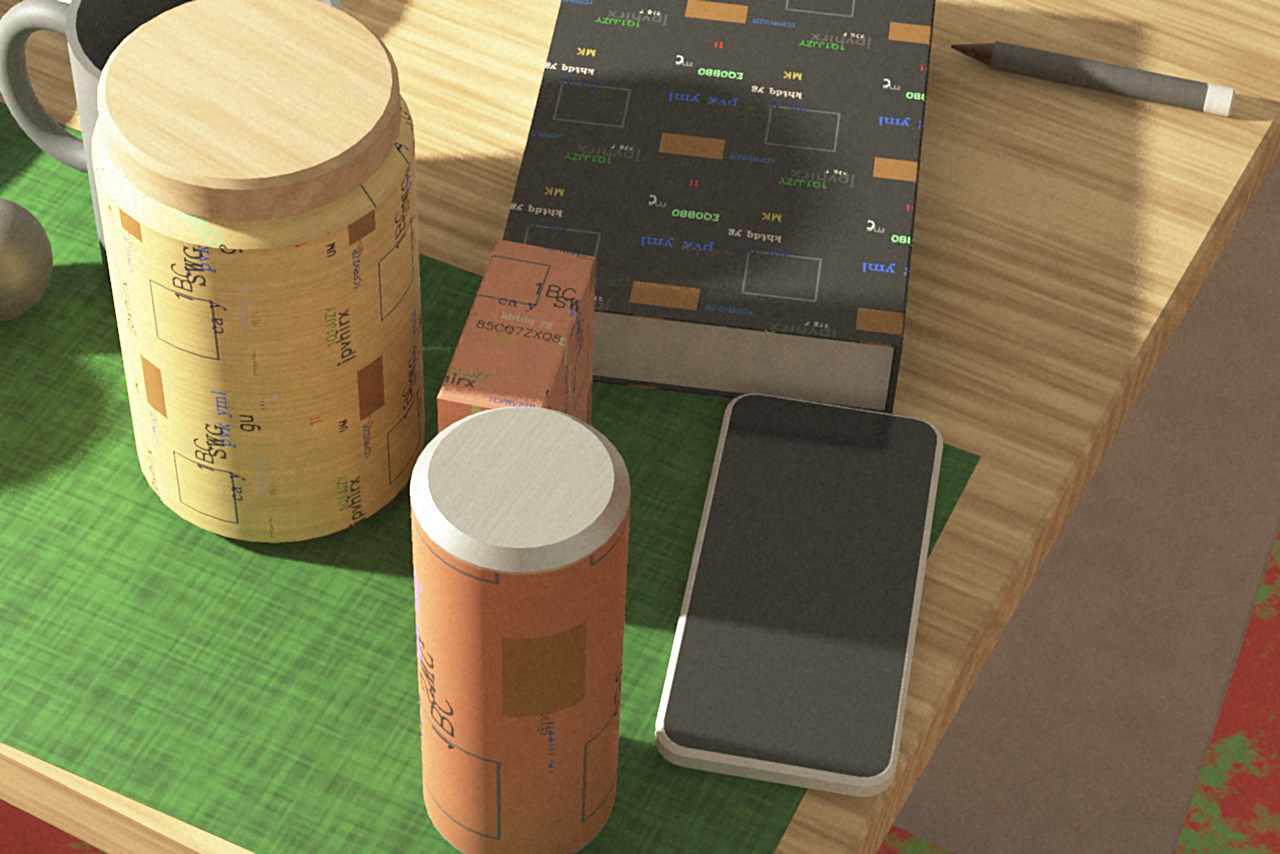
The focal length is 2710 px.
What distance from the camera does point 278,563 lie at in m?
0.803

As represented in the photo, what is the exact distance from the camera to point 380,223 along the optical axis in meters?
0.731

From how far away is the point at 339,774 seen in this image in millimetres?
753

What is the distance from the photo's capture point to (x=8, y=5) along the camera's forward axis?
0.973 meters

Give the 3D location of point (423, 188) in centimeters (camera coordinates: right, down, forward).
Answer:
(-7.3, -8.1, 91.5)

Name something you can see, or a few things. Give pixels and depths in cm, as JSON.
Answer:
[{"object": "pen", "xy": [1102, 76], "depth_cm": 95.4}, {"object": "can", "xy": [520, 628], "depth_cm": 65.2}]

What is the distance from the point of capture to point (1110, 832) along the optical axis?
5.756 feet

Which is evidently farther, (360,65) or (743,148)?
(743,148)

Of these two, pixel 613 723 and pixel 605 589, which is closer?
pixel 605 589

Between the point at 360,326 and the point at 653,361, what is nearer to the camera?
the point at 360,326

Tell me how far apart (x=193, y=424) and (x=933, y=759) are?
1099 mm

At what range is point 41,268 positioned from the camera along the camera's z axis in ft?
2.787

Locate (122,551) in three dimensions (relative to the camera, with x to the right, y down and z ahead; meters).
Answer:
(-0.154, 0.037, 0.804)

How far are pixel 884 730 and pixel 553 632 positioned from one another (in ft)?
0.464

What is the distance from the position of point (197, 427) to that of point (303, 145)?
101mm

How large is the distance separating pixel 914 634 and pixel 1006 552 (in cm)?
4.9

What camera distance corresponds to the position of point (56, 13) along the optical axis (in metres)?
0.838

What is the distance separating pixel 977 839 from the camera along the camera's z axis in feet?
6.010
